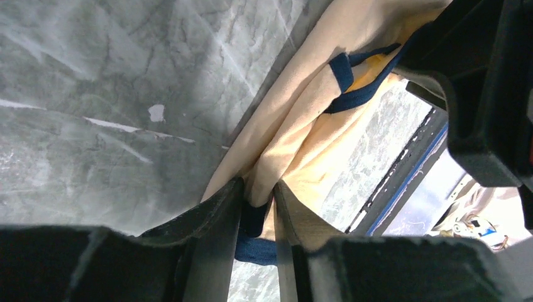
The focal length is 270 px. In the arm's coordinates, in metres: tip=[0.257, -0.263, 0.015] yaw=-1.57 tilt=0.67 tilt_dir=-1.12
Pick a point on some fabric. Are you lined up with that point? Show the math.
Fabric: pixel (295, 144)
Spot straight below the gripper: (254, 184)
Error right in the image ≈ 0.019 m
Error up in the image ≈ 0.025 m
Image right, in the arm's axes = (cos(yaw), sin(yaw)) = (cos(-1.57), sin(-1.57)) = (0.001, -1.000)
Image up, in the arm's axes = (-sin(yaw), cos(yaw)) = (1.000, 0.001)
Move = error right × image right + error up × image up = 0.019 × (0.001, -1.000) + 0.025 × (1.000, 0.001) = (0.025, -0.019) m
New position = tip + move = (0.257, -0.263) + (0.025, -0.019) = (0.282, -0.282) m
Distance to move = √(0.025² + (-0.019)²) = 0.031 m
Lined up (within 0.02 m)? 0.031 ≥ 0.02, so no
